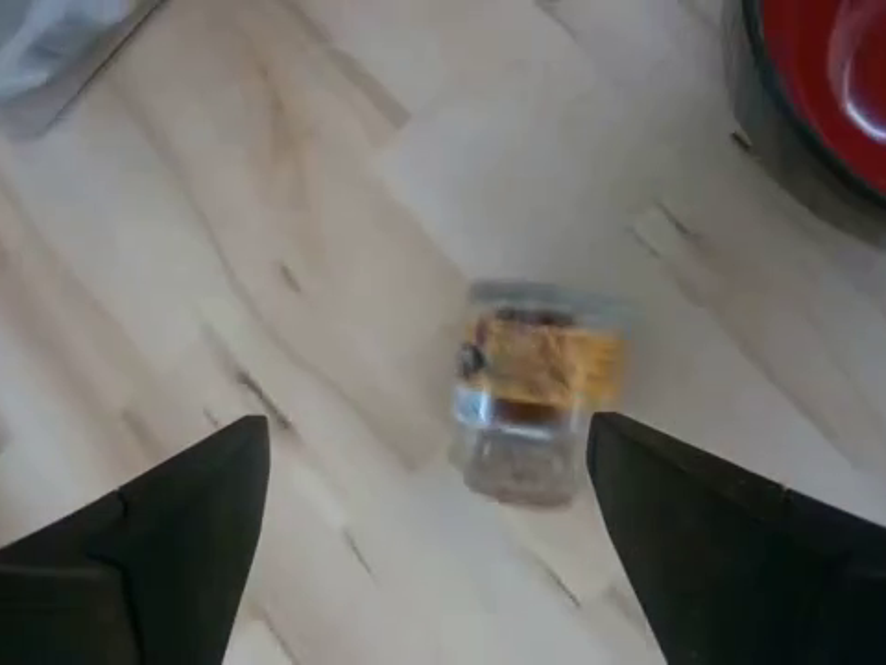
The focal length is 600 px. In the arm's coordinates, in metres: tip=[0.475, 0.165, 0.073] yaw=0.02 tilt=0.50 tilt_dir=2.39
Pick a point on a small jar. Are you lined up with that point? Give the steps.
Small jar: at (525, 388)
Where the gripper would land: (514, 398)
Error right in the picture ≈ 0.008 m
Error up in the picture ≈ 0.006 m
Picture right, in the arm's axes = (cos(yaw), sin(yaw)) = (cos(0.02), sin(0.02)) = (1.000, 0.020)
Picture up, in the arm's axes = (-sin(yaw), cos(yaw)) = (-0.020, 1.000)
Move = error right × picture right + error up × picture up = 0.008 × (1.000, 0.020) + 0.006 × (-0.020, 1.000) = (0.008, 0.006) m
Target = tip + move = (0.475, 0.165) + (0.008, 0.006) = (0.483, 0.171) m
Length of the move = √(0.008² + 0.006²) = 0.010 m
Lined up (within 0.02 m)? 0.010 < 0.02, so yes
